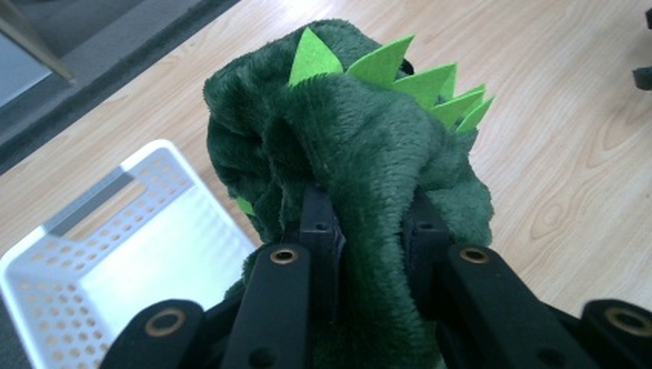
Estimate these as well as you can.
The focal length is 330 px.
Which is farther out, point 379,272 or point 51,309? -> Point 51,309
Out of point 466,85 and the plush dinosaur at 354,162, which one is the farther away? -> Point 466,85
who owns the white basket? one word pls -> Unknown
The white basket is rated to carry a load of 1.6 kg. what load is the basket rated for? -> The basket is rated for 1.6 kg.
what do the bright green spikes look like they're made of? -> They look like they're made of felt.
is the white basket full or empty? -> looks empty
